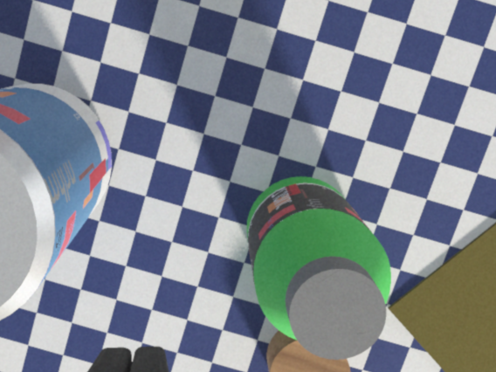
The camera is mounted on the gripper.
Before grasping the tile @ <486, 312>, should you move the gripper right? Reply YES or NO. YES
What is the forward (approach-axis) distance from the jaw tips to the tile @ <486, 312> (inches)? approx. 7.2 in
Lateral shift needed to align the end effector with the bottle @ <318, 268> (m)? right 0.049 m
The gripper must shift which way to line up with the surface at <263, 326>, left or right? right
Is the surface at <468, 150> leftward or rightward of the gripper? right
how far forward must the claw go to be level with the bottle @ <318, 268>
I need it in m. approx. 0.086 m
